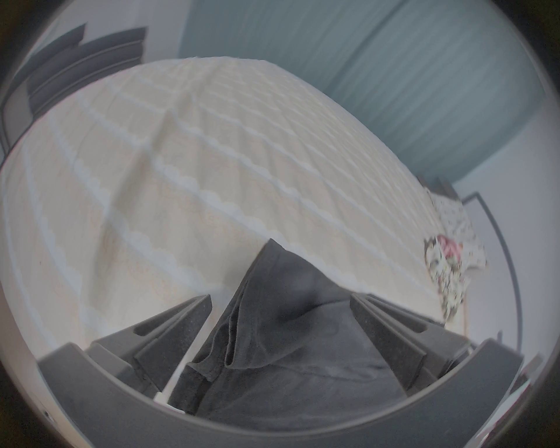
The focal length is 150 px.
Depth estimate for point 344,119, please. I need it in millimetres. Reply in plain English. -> 613 millimeters, roughly.
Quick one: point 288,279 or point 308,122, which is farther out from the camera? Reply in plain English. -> Point 308,122 is further away.
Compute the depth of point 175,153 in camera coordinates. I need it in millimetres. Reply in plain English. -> Close to 149 millimeters.
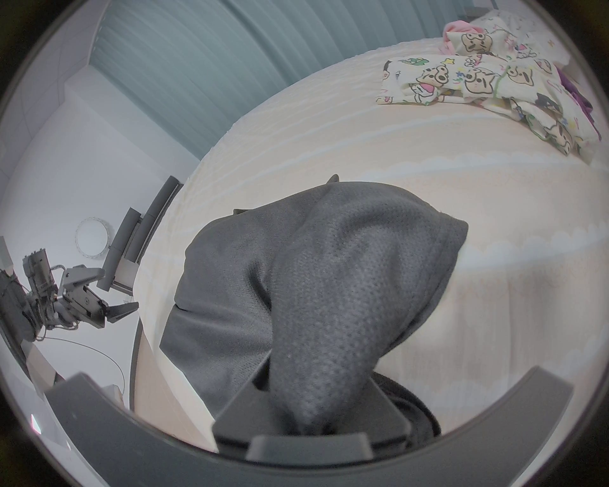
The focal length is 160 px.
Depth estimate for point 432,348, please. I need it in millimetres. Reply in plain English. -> 63 millimeters, roughly.
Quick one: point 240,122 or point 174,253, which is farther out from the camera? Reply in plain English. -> Point 240,122 is further away.
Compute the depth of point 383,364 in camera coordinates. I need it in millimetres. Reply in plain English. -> Close to 72 millimeters.
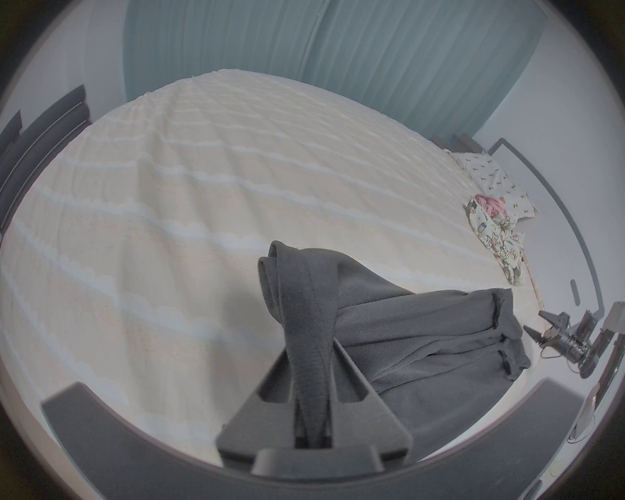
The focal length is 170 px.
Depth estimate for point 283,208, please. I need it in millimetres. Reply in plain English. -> 178 millimeters, roughly.
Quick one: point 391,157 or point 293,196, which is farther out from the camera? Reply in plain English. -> Point 391,157 is further away.
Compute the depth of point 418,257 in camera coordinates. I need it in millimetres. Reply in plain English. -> Close to 212 millimeters.
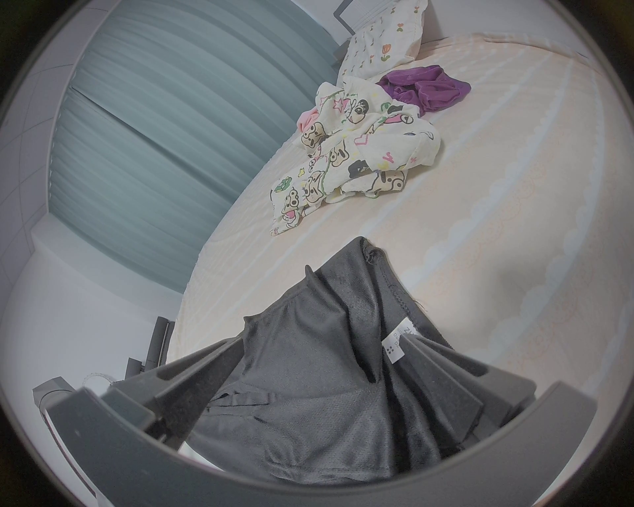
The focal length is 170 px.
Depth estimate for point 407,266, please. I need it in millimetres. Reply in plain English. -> 136 millimeters, roughly.
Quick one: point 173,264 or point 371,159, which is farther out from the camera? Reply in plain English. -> Point 173,264 is further away.
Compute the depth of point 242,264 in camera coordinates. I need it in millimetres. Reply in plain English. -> Close to 404 millimeters.
